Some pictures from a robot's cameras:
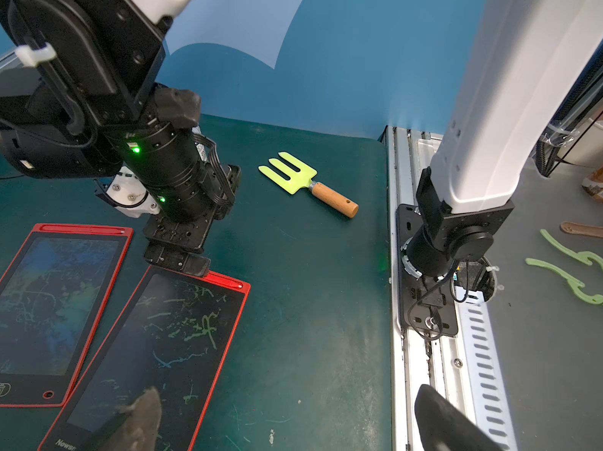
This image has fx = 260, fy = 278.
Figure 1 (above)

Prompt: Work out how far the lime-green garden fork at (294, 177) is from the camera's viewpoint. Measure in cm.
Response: approximately 44.7 cm

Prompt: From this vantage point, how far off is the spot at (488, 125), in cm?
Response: approximately 19.9 cm

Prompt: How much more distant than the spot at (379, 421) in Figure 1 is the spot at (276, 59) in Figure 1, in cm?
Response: approximately 21.1 cm

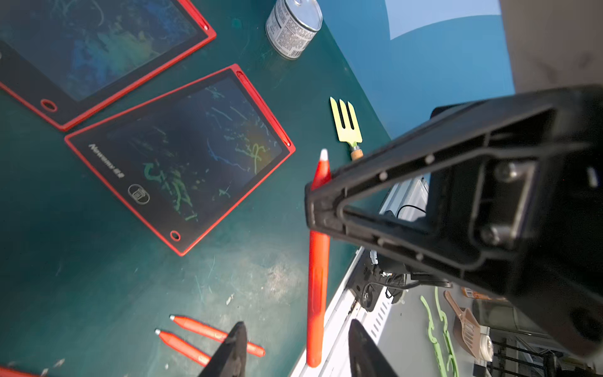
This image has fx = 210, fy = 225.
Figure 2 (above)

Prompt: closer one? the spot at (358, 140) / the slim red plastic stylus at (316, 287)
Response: the slim red plastic stylus at (316, 287)

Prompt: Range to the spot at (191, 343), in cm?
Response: approximately 21.7 cm

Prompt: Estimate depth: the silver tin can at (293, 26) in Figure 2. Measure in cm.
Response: approximately 31.1 cm

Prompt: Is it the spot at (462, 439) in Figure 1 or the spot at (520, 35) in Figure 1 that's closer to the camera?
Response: the spot at (462, 439) in Figure 1

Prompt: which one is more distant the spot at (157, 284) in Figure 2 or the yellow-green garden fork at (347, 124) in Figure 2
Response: the yellow-green garden fork at (347, 124) in Figure 2

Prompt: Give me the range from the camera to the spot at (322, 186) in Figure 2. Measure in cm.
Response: approximately 8.9 cm

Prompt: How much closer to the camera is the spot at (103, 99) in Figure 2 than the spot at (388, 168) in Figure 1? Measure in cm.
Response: 28.0 cm

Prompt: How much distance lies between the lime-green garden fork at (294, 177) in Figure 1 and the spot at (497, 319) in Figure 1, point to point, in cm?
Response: approximately 34.9 cm

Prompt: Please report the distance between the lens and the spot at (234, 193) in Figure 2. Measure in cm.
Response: approximately 26.9 cm

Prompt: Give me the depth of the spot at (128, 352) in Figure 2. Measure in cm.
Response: approximately 18.9 cm

